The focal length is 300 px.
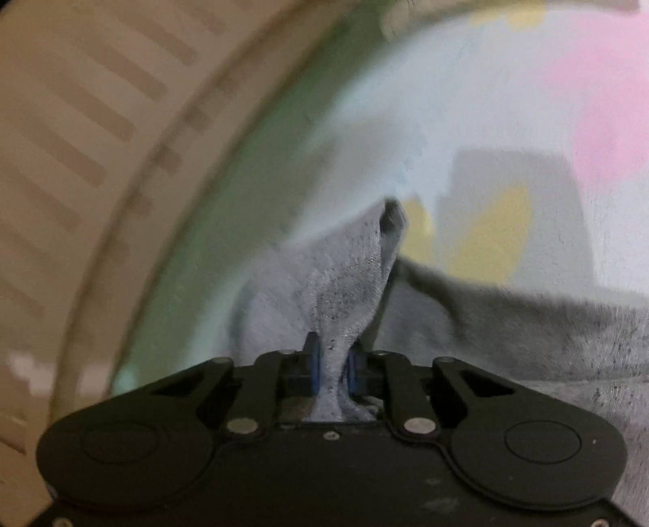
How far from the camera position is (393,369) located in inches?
3.40

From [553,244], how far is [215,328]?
39.0 centimetres

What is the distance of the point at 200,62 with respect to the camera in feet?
1.952

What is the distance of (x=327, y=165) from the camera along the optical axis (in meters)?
0.406

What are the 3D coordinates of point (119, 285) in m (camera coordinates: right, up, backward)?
(-0.550, -0.031, -0.652)

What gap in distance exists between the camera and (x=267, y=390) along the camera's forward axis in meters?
0.072

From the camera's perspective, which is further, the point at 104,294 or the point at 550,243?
the point at 104,294

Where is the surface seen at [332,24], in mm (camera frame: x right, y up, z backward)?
(6, 786, -721)

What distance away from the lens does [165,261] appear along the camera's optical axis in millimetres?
706

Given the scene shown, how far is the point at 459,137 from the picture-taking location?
249 millimetres

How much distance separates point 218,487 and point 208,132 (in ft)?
2.609

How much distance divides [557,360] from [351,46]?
0.857 m

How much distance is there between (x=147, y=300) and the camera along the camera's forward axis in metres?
0.710

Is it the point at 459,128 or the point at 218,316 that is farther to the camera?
the point at 218,316

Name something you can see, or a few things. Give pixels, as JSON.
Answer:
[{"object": "grey pants", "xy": [345, 307]}]

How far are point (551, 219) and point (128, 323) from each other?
89.0cm

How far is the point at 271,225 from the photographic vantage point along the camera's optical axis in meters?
0.439
